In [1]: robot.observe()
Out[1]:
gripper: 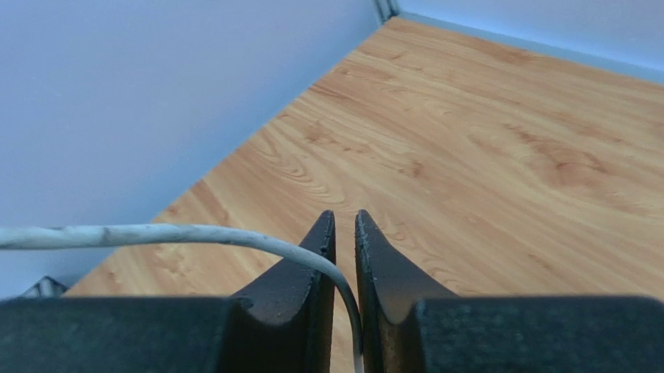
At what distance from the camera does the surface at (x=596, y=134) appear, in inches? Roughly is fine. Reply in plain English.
It's 18 inches away.
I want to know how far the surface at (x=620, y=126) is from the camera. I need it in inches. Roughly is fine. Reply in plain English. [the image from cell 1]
I'd say 18 inches.
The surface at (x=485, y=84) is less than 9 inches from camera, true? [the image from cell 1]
no
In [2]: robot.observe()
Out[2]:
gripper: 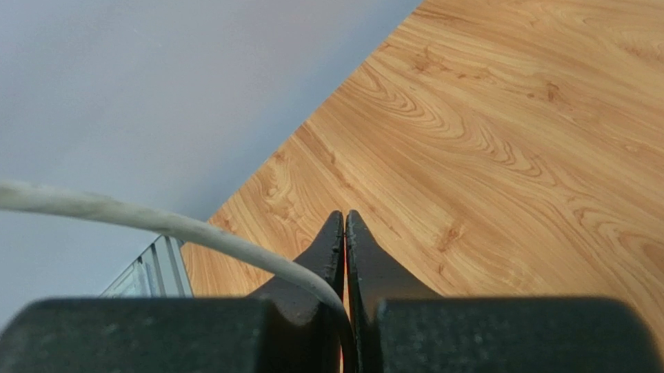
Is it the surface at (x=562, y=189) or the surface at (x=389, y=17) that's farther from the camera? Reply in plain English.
Looks like the surface at (x=389, y=17).
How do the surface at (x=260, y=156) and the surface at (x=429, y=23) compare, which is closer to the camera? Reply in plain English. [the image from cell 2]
The surface at (x=429, y=23) is in front.
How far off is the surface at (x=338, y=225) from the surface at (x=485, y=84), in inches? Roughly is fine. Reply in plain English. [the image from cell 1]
~11 inches
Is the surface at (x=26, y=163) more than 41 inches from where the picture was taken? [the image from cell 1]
no
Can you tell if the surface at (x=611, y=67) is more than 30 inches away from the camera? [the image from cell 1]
no
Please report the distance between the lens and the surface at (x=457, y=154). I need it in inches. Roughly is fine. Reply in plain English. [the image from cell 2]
Estimated at 18 inches.
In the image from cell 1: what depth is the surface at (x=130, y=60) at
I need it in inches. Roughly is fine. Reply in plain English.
Close to 24 inches.
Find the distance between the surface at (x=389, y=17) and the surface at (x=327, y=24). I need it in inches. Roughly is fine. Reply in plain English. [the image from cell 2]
It's about 4 inches.
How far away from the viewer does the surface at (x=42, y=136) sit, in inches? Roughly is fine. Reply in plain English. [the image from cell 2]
Roughly 22 inches from the viewpoint.
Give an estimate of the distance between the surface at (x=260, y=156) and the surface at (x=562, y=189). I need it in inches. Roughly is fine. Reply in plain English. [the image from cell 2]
Best guess: 18 inches.
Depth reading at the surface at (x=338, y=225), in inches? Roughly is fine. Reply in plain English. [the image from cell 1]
It's roughly 21 inches from the lens.
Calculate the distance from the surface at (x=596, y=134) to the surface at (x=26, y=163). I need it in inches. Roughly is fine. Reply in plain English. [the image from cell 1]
~28 inches
